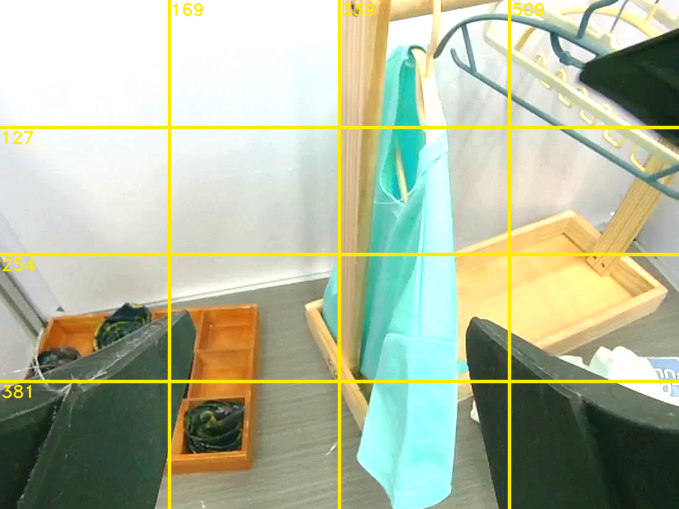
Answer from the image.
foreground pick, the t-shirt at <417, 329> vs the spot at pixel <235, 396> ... The t-shirt at <417, 329>
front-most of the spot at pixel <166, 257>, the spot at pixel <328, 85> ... The spot at pixel <328, 85>
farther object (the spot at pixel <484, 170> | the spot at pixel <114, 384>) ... The spot at pixel <484, 170>
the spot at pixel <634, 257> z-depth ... 942 mm
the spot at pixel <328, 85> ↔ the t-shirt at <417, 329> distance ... 463 mm
